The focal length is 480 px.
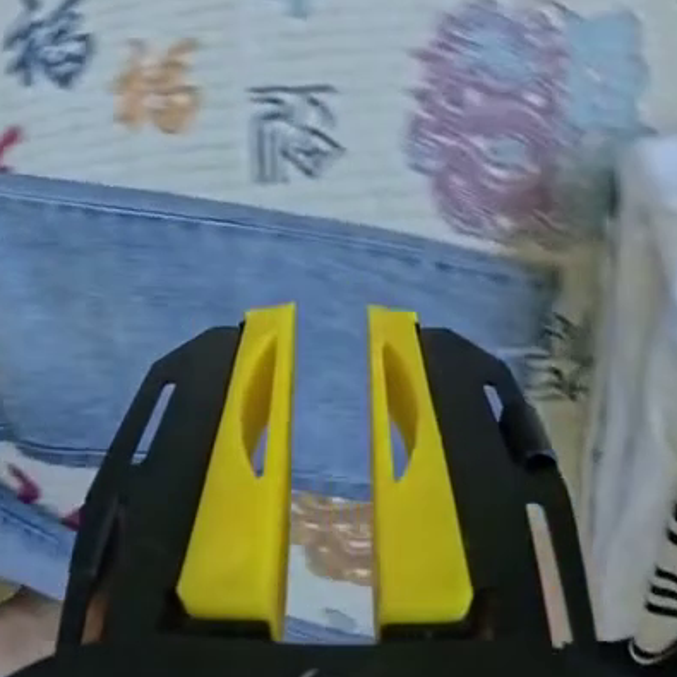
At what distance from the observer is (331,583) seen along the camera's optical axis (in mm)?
356

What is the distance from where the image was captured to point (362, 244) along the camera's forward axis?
0.278 m

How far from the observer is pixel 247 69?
25.2 centimetres

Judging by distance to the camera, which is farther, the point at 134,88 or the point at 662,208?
the point at 134,88

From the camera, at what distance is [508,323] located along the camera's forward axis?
287mm

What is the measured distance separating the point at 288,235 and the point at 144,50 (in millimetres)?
149

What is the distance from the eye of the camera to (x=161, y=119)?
0.864 feet

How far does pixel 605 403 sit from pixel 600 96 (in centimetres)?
18.3

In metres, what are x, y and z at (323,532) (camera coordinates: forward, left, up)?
(0.341, 0.011, -0.143)

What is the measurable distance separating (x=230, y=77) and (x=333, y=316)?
15.6 cm

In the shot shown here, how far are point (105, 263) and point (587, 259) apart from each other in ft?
1.009

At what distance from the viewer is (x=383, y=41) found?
0.243m

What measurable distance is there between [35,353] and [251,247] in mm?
186

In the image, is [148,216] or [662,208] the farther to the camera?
[148,216]

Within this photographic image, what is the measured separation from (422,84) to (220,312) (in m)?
0.183

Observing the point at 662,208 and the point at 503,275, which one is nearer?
the point at 662,208

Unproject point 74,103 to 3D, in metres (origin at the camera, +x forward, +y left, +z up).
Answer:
(0.262, 0.171, 0.151)

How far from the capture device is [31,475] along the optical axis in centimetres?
34.9

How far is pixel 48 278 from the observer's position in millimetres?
298

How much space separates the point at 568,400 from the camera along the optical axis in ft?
0.988

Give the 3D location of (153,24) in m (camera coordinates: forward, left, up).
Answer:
(0.245, 0.114, 0.191)
